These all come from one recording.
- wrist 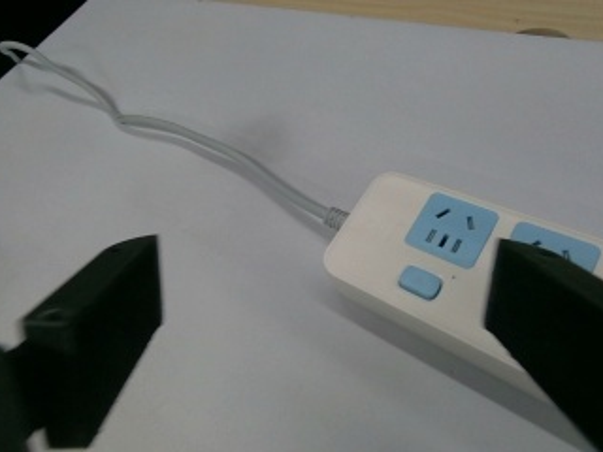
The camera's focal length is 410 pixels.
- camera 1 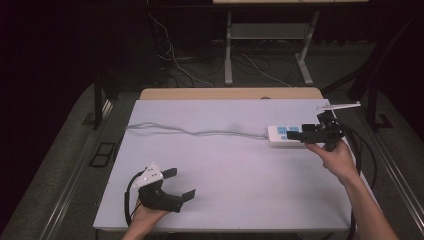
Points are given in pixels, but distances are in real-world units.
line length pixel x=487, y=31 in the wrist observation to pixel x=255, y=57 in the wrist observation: 0.189 meters.
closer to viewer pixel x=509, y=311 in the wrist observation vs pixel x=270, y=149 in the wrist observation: Pixel x=509, y=311 in the wrist observation.
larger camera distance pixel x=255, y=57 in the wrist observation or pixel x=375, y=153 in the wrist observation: Pixel x=255, y=57 in the wrist observation.
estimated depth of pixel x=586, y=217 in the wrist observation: 0.216 meters.
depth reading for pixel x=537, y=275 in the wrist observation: 0.083 meters.
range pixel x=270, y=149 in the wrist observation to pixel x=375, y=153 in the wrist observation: 0.078 meters.
